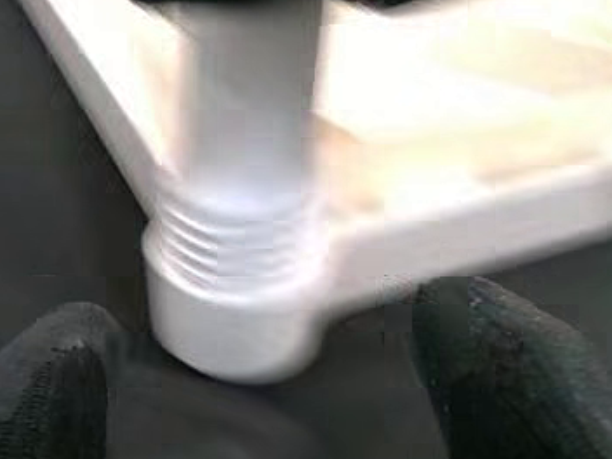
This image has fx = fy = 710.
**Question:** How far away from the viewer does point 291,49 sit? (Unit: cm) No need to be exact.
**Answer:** Roughly 17 centimeters

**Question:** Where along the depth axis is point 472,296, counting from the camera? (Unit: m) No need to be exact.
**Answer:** Roughly 0.09 meters

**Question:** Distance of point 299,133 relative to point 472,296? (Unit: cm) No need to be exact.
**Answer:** Roughly 11 centimeters

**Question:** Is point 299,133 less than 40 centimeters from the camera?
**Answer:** Yes

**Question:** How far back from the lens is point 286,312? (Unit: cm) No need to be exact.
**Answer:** Roughly 22 centimeters

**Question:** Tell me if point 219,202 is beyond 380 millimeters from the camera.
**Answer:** No

